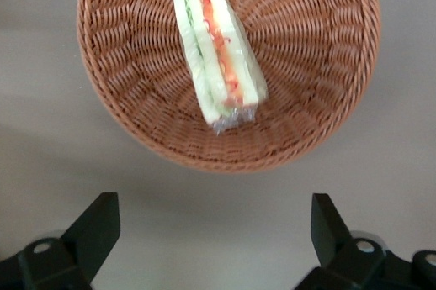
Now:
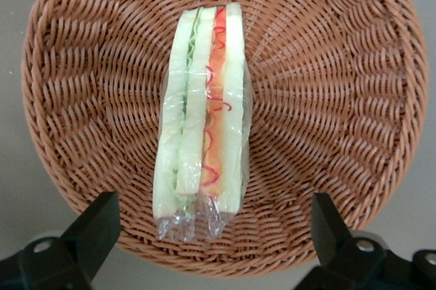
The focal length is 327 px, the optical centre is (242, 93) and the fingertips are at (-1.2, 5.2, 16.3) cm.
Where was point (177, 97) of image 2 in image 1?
[192, 48]
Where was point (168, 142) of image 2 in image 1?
[198, 77]
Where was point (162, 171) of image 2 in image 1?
[202, 95]
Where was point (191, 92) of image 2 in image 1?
[200, 40]
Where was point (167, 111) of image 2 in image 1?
[190, 59]
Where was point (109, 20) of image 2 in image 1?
[127, 20]
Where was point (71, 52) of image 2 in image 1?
[114, 53]
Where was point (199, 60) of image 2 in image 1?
[197, 18]
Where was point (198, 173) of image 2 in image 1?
[224, 87]
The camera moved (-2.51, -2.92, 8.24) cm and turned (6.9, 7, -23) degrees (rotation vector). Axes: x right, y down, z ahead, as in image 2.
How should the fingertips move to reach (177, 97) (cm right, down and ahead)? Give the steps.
Same point in image 1: (192, 48)
Lens distortion: small
Corrected for the turn = (192, 48) rotated by (-6.9, -7, 23) degrees = (166, 62)
Parallax in y = 62 - 97 = -35 px
Pixels from centre = 62 - 93 = -31 px
Depth = (focal length × move down - pixels from centre × move ahead) / parallax = (327 × (-2.92) - (-31) × 8.24) / (-35) = (-954.84 - (-255.44)) / (-35) = -699.4 / (-35) = 20.0 cm
Right of the camera = (x - centre x) × depth / focal length = (177 - 242) × 20.0 / 327 = -4.0 cm
Down from the camera = (y - centre y) × depth / focal length = (97 - 93) × 20.0 / 327 = 0.2 cm
From the fingertips = (right, down, depth) - fingertips = (-4.0, 0.2, 20.0) - (-1.2, 5.2, 16.3) = (-2.8, -5.0, 3.7) cm
Between the fingers? no
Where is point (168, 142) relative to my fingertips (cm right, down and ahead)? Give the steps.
Same point in image 1: (198, 77)
Lens distortion: small
Corrected for the turn = (198, 77) rotated by (-6.9, -7, 23) degrees = (160, 91)
Parallax in y = 91 - 142 = -51 px
Pixels from centre = 91 - 93 = -2 px
Depth = (focal length × move down - pixels from centre × move ahead) / parallax = (327 × (-2.92) - (-2) × 8.24) / (-51) = (-954.84 - (-16.48)) / (-51) = -938.36 / (-51) = 18.4 cm
Right of the camera = (x - centre x) × depth / focal length = (168 - 242) × 18.4 / 327 = -4.2 cm
Down from the camera = (y - centre y) × depth / focal length = (142 - 93) × 18.4 / 327 = 2.8 cm
From the fingertips = (right, down, depth) - fingertips = (-4.2, 2.8, 18.4) - (-1.2, 5.2, 16.3) = (-3.0, -2.4, 2.1) cm
Between the fingers? no
